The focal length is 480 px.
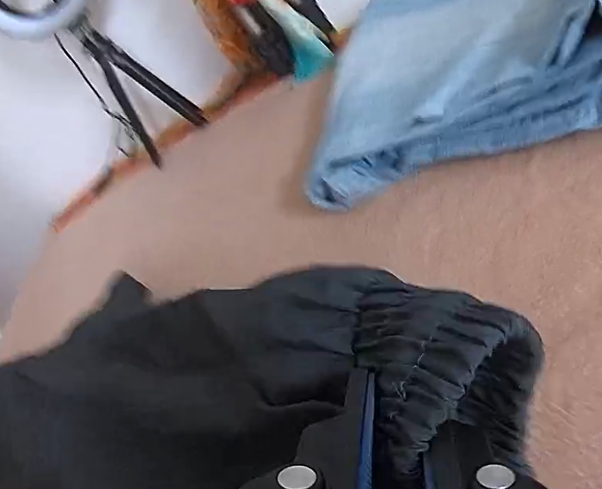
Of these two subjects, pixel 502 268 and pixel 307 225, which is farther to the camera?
pixel 307 225

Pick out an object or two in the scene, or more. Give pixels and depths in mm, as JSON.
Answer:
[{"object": "gathered elastic waistband", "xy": [431, 364], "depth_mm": 111}]

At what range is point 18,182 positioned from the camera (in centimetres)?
82.0

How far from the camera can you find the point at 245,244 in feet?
1.215

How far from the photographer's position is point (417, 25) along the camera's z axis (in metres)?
0.358

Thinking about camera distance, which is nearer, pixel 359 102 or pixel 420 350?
pixel 420 350

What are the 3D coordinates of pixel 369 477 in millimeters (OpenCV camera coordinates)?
(11, 41, 76)

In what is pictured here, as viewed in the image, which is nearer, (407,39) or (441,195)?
(441,195)

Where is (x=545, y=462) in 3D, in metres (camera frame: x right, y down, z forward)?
(0.093, 0.086, 0.155)

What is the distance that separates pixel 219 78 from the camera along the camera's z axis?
63.5 centimetres

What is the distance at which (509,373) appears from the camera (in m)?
0.116

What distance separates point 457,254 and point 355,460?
0.181m

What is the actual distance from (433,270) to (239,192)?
0.230m

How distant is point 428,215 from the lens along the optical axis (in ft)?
0.888

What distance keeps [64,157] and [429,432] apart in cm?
82.2

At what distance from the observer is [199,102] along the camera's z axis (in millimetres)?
670

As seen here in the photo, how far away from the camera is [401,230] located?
277 mm

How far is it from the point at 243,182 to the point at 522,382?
13.83 inches
